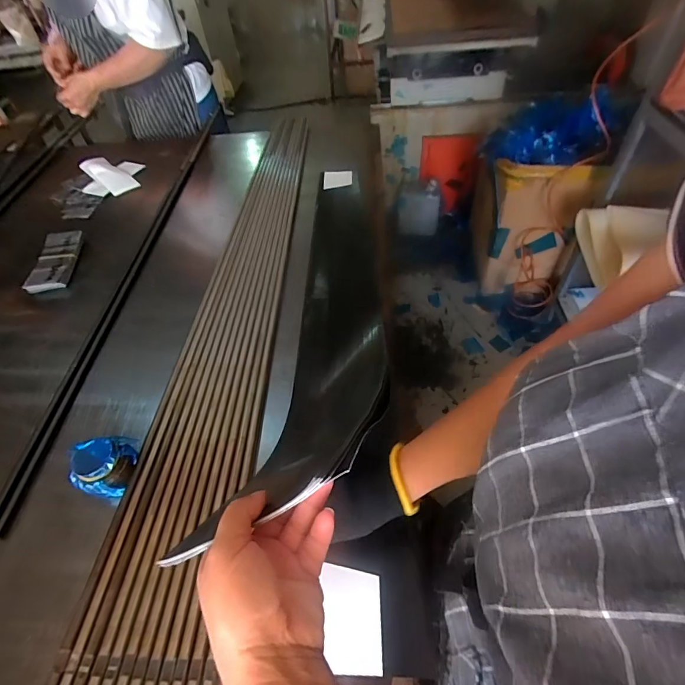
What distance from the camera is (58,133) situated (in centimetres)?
202.1

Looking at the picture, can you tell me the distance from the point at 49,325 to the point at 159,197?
0.417 meters

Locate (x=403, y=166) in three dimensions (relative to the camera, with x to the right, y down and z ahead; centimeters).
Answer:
(26.0, -75.1, 167.2)

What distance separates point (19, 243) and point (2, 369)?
0.421 meters

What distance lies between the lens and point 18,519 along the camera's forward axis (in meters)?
0.483

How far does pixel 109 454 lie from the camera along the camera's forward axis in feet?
1.554

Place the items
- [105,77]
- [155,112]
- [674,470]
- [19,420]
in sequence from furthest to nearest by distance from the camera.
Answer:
[155,112], [105,77], [19,420], [674,470]

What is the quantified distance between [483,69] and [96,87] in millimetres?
1272

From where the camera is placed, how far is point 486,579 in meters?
0.228

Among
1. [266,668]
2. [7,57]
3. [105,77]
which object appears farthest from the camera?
[7,57]

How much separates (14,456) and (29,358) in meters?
0.177

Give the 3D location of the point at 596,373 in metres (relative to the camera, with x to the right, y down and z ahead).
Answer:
(0.131, 0.016, 0.203)

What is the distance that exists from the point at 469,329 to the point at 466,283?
22.1 cm

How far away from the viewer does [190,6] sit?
210.1 cm

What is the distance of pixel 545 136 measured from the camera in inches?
51.65

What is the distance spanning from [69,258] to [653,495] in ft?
3.078

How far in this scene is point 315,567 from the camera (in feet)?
0.858

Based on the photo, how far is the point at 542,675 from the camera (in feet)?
0.543

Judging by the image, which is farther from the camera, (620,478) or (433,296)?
(433,296)

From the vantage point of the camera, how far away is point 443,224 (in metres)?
1.878

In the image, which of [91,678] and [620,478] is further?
[91,678]

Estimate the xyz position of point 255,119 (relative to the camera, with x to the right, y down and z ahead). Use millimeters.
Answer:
(-544, -1403, 2470)

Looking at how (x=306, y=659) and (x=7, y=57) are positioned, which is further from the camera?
(x=7, y=57)
